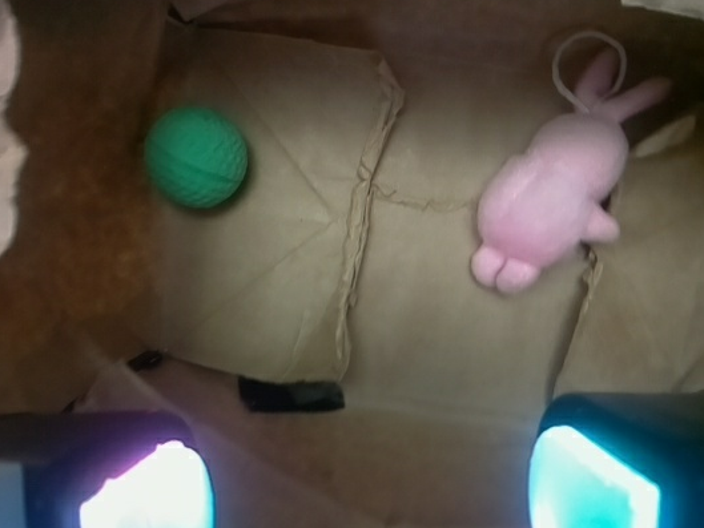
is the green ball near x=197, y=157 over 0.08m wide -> no
